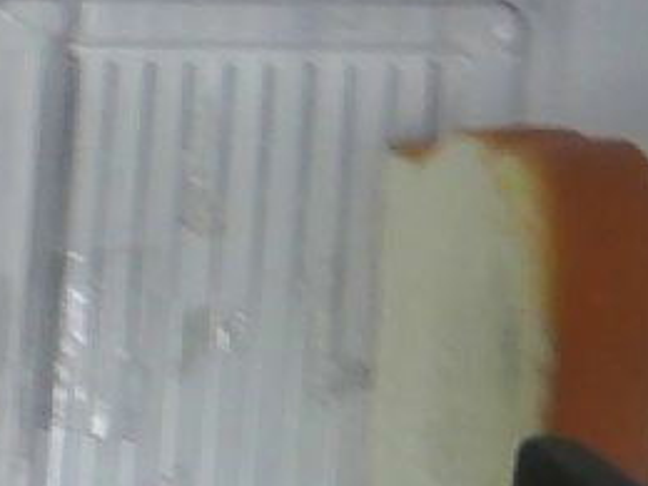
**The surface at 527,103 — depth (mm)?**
Close to 340 millimeters.

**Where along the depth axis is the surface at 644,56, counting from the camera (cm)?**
34.0 centimeters or so.

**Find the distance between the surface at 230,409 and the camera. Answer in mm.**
The camera is 340 millimeters from the surface at 230,409.

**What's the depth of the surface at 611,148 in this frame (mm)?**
Looks like 227 millimeters.

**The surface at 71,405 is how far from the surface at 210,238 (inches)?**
About 2.4 inches, straight-line.

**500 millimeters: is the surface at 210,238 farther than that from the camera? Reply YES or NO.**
NO

